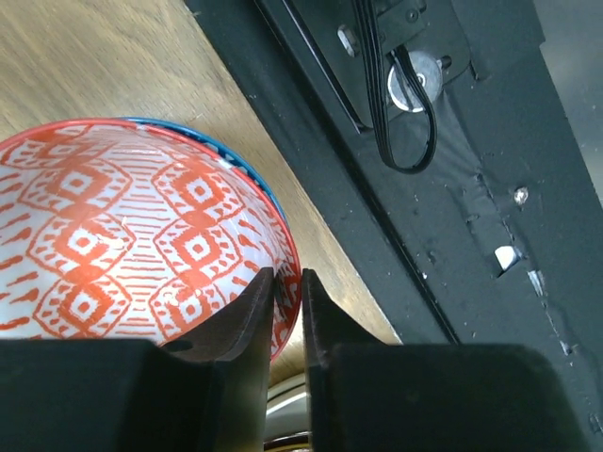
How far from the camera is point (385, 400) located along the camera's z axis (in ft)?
0.101

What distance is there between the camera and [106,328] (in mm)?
152

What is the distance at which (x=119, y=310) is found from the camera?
15.3cm

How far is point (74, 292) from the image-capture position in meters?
0.147

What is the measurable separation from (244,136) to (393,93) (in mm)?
80

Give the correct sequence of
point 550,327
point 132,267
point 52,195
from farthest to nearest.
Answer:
1. point 550,327
2. point 132,267
3. point 52,195

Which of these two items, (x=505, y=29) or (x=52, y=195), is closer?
(x=52, y=195)

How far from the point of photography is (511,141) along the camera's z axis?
0.701ft

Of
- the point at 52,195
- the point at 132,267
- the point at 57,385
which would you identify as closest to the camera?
the point at 57,385

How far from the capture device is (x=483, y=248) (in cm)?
23.1

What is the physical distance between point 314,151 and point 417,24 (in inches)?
3.19

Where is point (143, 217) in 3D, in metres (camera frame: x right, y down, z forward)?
(-0.066, -0.005, 0.152)

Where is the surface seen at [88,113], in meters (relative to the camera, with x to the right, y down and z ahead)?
(-0.104, -0.057, 0.176)

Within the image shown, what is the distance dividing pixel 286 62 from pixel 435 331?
0.189 m

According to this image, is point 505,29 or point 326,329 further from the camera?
point 505,29

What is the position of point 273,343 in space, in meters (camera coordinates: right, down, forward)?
(-0.012, 0.044, 0.143)

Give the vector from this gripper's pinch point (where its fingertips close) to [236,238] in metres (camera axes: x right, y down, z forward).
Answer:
(-0.023, -0.015, 0.009)

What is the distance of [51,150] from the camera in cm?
12.1

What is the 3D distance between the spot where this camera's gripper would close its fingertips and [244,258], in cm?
2.3

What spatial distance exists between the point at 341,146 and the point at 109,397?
18.5 cm

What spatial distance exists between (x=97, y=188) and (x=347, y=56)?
0.432ft

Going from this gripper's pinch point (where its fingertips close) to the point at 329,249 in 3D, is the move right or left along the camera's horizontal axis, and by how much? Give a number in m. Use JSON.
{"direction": "right", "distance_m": 0.021}

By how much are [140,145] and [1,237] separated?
0.059m

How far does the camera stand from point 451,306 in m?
0.240

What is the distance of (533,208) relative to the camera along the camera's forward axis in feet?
0.745

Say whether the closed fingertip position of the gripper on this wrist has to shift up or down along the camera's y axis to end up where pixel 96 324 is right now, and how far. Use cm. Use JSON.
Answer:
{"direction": "down", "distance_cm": 2.0}

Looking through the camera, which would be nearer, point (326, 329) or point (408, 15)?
point (326, 329)
